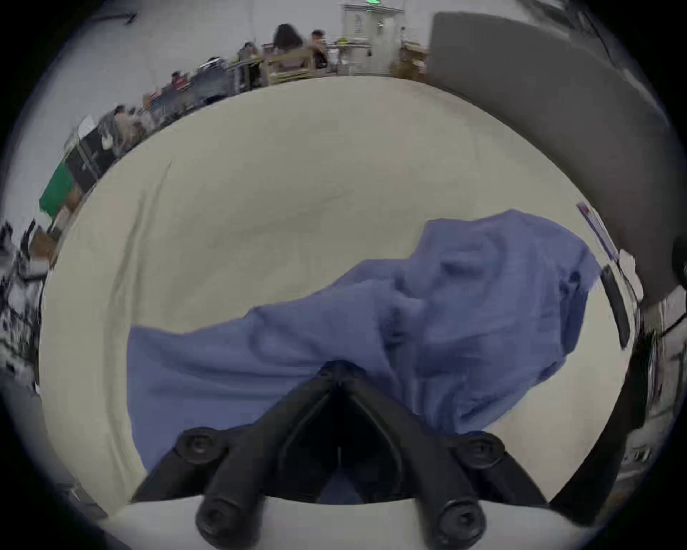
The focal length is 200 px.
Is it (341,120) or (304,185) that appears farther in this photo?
(341,120)

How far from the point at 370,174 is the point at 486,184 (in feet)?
0.580

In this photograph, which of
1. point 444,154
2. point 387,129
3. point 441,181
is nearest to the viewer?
point 441,181

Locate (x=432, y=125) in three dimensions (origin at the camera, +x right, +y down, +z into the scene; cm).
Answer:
(19.4, -33.0, 33.8)

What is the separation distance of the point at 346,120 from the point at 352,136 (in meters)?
0.086

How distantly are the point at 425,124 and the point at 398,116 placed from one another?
2.58 inches

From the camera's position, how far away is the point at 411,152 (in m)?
0.262

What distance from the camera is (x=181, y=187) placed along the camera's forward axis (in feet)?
0.802

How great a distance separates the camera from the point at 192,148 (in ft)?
1.069

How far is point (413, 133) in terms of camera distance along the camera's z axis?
304 mm

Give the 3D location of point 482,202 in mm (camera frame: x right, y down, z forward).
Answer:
(179, -95, 212)

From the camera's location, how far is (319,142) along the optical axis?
10.95 inches

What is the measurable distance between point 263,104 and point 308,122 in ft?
1.036

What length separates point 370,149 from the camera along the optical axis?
266 millimetres

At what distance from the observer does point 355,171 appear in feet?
0.772

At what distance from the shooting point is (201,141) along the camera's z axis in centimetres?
34.1

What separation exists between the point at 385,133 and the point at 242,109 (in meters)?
0.509

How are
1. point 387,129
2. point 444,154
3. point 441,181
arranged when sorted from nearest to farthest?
point 441,181 < point 444,154 < point 387,129

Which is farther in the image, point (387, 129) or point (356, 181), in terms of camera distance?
point (387, 129)

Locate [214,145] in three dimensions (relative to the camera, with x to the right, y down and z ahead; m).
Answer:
(-0.270, -0.273, 0.312)

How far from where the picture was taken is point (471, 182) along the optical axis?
0.229m

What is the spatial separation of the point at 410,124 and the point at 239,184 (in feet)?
1.146

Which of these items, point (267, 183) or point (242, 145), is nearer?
point (267, 183)
